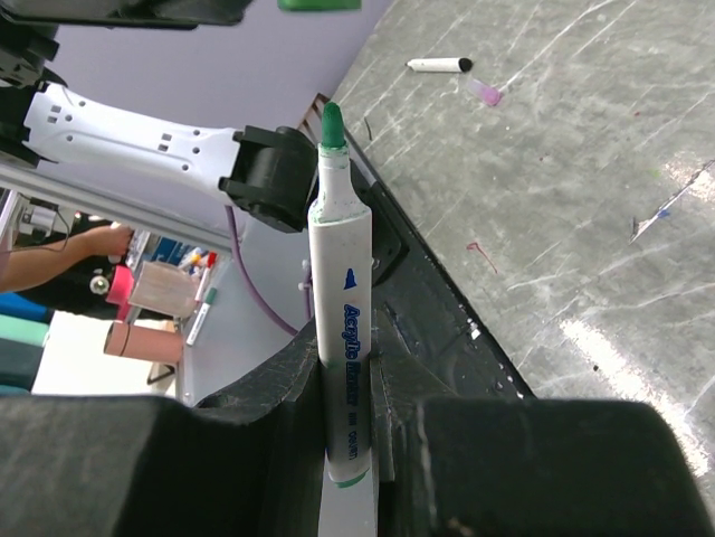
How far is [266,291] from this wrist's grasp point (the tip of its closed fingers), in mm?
507

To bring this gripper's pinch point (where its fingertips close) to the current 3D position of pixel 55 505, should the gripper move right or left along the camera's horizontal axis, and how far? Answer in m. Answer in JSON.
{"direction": "left", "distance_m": 0.016}

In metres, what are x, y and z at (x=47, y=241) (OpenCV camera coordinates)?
(-0.624, -0.049, 0.850)

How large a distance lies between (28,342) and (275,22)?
2.557 meters

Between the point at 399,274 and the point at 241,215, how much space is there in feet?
1.470

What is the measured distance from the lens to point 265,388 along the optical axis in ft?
0.269

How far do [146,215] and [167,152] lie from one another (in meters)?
0.349

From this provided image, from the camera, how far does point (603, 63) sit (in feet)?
1.015

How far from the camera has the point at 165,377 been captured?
2.442 m

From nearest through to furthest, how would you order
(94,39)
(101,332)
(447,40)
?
(447,40) → (94,39) → (101,332)

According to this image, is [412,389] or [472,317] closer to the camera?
[412,389]

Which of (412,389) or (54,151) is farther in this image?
(54,151)

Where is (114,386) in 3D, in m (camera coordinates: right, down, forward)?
(-1.379, 0.658, 2.382)

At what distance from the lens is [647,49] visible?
0.286m

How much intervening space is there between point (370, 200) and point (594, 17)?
10.04 inches

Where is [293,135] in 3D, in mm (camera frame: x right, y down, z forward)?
(-68, -122, 410)

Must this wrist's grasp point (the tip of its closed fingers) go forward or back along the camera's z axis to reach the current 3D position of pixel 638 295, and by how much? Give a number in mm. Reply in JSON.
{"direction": "forward", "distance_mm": 99}

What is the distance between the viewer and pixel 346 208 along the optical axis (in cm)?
8.8

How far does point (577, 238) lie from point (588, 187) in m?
0.036

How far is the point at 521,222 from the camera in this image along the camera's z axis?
0.326 metres

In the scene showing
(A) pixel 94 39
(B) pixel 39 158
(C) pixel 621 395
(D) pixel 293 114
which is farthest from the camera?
(D) pixel 293 114

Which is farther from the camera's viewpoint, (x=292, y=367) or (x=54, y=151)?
(x=54, y=151)

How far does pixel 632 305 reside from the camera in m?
0.248

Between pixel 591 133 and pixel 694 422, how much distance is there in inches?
7.46

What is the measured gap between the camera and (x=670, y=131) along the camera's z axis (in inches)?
10.21

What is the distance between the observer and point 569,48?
33.7 cm

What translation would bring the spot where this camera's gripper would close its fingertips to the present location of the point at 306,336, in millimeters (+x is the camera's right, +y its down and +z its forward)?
(-10, 0, -33)
